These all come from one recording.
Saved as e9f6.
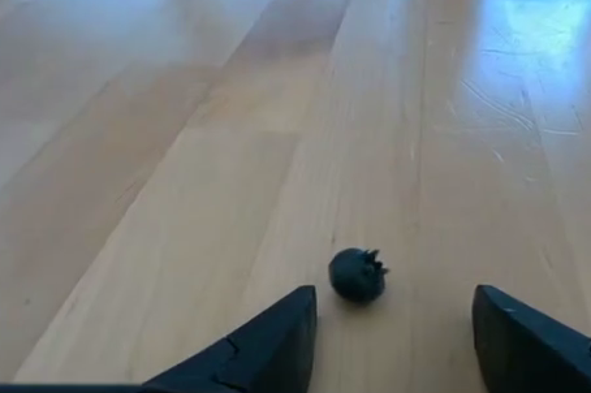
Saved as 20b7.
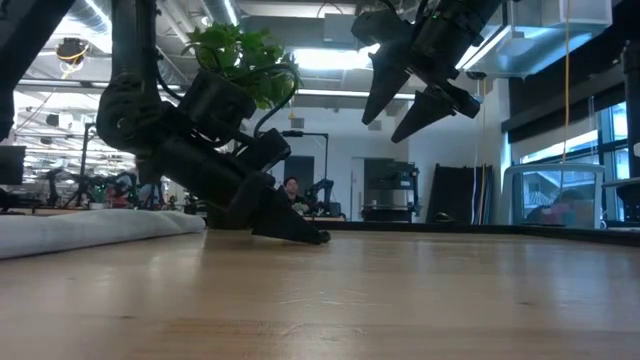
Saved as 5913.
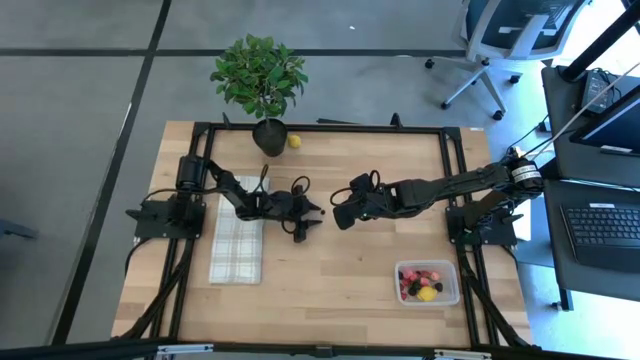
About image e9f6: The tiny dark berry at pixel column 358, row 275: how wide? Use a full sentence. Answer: A gripper closing on the tiny dark berry at pixel column 358, row 275 needs an opening of about 0.6in.
